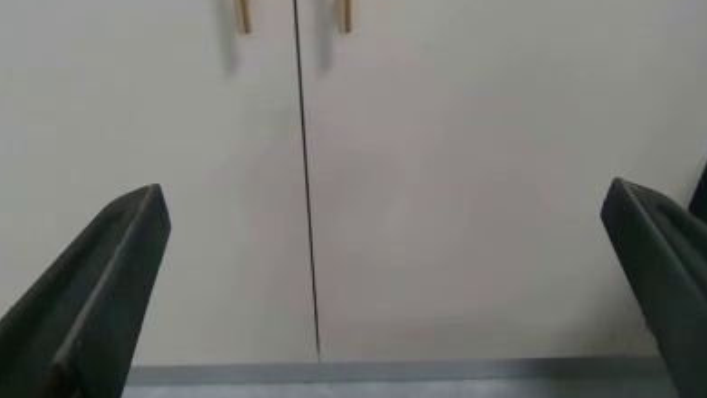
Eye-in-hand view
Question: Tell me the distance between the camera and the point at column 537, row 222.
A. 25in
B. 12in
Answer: A

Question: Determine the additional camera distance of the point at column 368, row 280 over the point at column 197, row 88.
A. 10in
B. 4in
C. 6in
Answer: C

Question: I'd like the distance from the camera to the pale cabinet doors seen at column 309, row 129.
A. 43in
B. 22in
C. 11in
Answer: B

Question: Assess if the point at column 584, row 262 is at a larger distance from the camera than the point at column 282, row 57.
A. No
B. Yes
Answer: B

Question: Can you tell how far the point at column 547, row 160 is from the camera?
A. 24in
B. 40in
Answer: A

